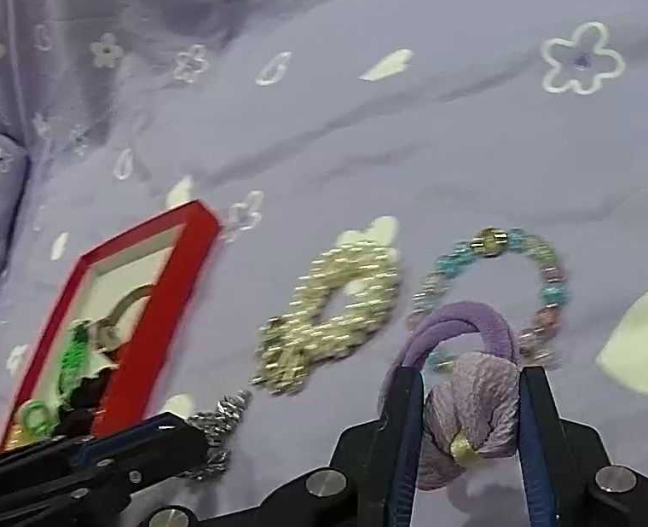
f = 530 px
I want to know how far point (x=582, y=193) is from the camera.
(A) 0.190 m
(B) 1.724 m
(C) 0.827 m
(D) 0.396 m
(A) 0.190 m
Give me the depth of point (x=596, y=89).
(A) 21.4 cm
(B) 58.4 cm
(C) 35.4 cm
(A) 21.4 cm
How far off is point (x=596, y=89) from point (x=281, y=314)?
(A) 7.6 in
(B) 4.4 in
(A) 7.6 in
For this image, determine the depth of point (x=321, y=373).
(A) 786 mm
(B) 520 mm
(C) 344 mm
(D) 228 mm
(D) 228 mm
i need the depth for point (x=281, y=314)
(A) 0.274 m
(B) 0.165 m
(A) 0.274 m
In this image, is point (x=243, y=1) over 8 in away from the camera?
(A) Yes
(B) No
(A) Yes
